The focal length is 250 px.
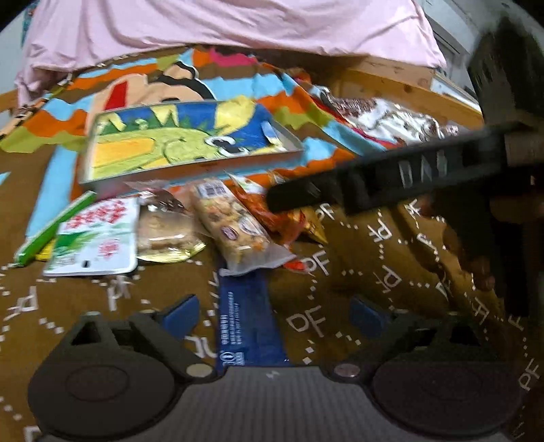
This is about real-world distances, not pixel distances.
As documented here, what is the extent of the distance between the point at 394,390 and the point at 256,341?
113 mm

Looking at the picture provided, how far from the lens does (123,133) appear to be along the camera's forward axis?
0.383m

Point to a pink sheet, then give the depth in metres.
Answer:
[221,24], 0.538 metres

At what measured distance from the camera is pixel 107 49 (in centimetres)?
48.1

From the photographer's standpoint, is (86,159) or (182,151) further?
(182,151)

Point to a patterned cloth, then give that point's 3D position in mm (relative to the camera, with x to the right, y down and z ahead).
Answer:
(380,119), at (254, -278, 517)

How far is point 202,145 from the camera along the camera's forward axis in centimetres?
40.0

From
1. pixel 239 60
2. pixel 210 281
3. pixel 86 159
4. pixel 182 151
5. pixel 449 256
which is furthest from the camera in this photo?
pixel 239 60

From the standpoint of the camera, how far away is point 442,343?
0.062 meters

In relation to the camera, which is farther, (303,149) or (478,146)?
(303,149)

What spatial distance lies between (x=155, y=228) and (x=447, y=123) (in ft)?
2.112

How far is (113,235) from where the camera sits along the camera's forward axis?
0.573 ft

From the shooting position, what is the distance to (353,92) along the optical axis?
72.6 cm

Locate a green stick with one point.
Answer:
(54, 227)

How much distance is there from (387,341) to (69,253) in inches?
9.01

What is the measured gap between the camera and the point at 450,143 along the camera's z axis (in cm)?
7.1

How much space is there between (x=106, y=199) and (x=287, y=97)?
0.490 metres

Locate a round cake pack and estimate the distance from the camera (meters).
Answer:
(163, 234), 0.194 meters

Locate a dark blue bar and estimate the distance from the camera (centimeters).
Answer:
[245, 326], 15.6 centimeters

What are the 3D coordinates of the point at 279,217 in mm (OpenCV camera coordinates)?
(6, -17, 233)

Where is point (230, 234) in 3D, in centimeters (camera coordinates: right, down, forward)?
(-3.3, -0.1, 18.7)

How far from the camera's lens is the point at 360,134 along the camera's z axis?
1.558ft
